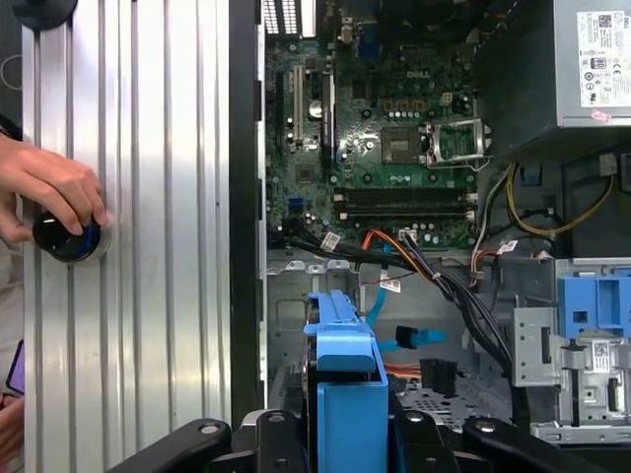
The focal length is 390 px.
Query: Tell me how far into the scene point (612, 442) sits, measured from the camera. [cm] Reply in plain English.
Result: Point (612, 442) lies at roughly 29.0 cm from the camera.
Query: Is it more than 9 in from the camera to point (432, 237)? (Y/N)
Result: Y.
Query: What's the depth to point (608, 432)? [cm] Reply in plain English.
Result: The estimated depth of point (608, 432) from the camera is 29.0 cm.
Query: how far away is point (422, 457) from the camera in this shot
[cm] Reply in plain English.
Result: Measured from the camera, point (422, 457) is 9.0 cm away.
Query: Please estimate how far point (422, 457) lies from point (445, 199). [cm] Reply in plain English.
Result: Straight-line distance, point (422, 457) to point (445, 199): 38.3 cm.
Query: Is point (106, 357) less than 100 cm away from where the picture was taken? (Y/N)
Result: Y.
